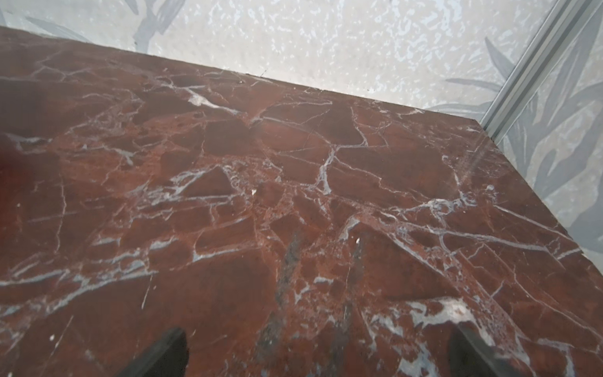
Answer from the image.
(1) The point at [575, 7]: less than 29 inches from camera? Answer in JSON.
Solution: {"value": true}
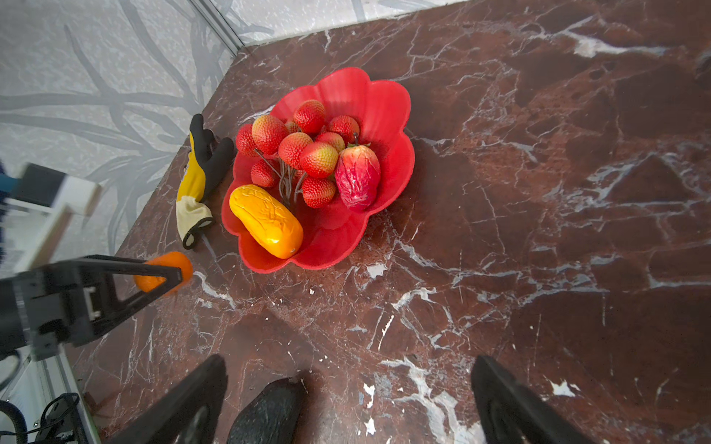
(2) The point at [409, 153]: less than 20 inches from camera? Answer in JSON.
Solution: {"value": true}
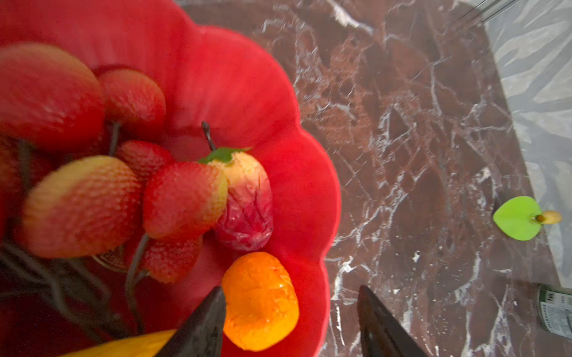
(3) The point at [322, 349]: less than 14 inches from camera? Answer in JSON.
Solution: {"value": true}
